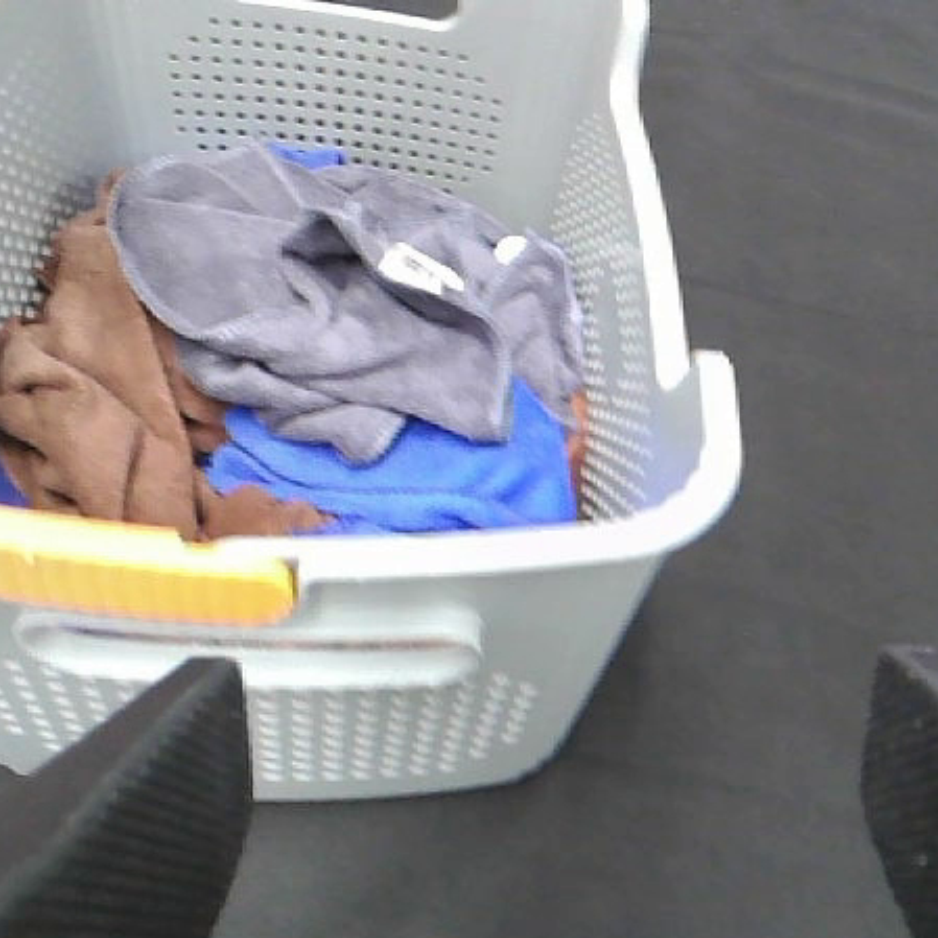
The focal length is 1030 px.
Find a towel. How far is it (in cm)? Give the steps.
Location: (347, 301)
Edge pixels: (108, 215), (572, 395)
Span in the image = √((572 − 108)² + (395 − 215)²) = 498 px
Physical span ≈ 21.7 cm
Depth = focal length × physical span / span in the image = 1030 × 21.7 / 498 = 44.9 cm
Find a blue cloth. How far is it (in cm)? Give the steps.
Location: (441, 481)
Edge pixels: (212, 483), (564, 449)
Span in the image = √((564 − 212)² + (483 − 449)²) = 354 px
Physical span ≈ 14.6 cm
Depth = focal length × physical span / span in the image = 1030 × 14.6 / 354 = 42.5 cm
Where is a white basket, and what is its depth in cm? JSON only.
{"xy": [431, 663], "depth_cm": 29.9}
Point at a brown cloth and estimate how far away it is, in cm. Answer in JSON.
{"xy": [97, 416], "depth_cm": 39.7}
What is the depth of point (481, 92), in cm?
55.0
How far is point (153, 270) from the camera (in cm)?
43.7
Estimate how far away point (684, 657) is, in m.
0.47
